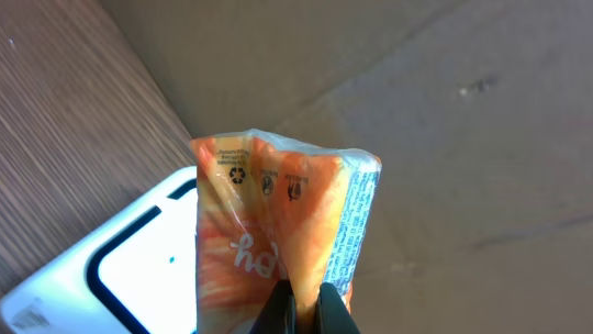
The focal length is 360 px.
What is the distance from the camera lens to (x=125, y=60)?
0.318 metres

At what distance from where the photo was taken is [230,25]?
0.905ft

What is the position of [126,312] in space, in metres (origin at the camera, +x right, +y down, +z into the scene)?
(-0.086, 0.074, 0.183)

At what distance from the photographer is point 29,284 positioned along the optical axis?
6.84 inches

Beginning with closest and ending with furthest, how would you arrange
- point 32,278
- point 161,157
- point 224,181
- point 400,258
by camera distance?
point 224,181 → point 32,278 → point 400,258 → point 161,157

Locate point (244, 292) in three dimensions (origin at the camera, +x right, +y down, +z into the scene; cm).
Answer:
(-1.5, 3.6, 10.1)

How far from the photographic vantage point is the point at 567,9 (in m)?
0.167

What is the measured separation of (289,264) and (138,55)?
308 millimetres

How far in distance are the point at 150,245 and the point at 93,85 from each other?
16.6cm

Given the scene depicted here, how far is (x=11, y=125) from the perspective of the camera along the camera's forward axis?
24.0 centimetres

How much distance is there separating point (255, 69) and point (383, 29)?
4.17 inches

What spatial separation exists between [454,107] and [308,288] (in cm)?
17.2

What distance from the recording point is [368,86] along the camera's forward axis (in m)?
0.236

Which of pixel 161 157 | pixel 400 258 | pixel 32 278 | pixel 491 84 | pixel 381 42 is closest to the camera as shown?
pixel 32 278

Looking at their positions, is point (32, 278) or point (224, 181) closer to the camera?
point (224, 181)

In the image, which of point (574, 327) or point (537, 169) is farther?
point (574, 327)

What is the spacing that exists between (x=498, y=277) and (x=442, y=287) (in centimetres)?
4.2

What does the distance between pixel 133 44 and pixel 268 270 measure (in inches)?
11.94

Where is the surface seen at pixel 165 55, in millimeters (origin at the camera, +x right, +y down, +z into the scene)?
(-117, -100, 323)

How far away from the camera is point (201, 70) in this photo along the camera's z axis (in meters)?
0.309

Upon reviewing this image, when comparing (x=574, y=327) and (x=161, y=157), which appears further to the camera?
(x=161, y=157)

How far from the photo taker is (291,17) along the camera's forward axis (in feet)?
0.807

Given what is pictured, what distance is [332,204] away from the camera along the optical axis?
0.082 meters
